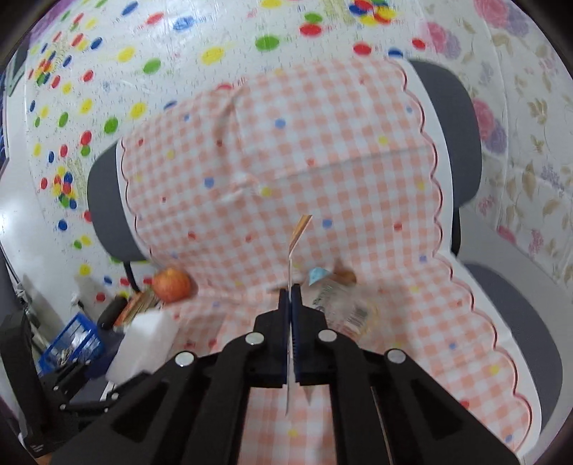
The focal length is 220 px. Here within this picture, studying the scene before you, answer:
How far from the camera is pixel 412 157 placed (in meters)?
0.267

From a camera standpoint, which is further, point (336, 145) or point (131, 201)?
point (131, 201)

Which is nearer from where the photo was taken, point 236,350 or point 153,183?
point 236,350

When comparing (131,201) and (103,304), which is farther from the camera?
(103,304)

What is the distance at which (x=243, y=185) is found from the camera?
312 millimetres

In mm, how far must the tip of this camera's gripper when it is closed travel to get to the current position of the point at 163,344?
163

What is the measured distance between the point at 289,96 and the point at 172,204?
0.250m

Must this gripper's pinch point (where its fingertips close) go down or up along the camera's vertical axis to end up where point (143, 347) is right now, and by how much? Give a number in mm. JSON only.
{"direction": "down", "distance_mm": 73}

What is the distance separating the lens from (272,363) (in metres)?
0.070

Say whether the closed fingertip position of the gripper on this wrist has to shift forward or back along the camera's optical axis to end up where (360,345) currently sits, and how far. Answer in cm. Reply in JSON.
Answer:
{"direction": "forward", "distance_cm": 10.3}

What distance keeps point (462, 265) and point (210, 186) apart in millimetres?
426

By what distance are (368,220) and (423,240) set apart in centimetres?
11.0

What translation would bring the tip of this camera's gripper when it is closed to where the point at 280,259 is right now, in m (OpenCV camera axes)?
(-0.011, -0.005, 0.245)

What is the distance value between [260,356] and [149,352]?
0.579 feet

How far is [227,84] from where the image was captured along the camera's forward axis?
37.8cm

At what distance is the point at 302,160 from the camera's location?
0.956 ft

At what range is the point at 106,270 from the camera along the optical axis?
58.5 cm

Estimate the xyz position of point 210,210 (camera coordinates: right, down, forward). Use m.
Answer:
(-0.114, -0.047, 0.319)

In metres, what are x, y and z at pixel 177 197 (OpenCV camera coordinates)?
(-0.175, -0.072, 0.322)

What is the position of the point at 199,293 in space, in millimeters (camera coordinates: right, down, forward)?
(-180, 109, 428)

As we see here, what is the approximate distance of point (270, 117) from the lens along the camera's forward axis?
0.917 ft

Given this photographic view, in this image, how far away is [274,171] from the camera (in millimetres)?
300

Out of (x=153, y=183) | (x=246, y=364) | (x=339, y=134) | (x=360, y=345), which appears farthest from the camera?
(x=153, y=183)

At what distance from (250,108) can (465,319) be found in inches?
16.55

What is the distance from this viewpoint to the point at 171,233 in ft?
1.164

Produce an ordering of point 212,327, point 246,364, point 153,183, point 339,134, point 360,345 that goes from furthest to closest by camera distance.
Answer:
point 153,183
point 212,327
point 339,134
point 360,345
point 246,364

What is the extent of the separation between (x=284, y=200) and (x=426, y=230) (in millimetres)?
238
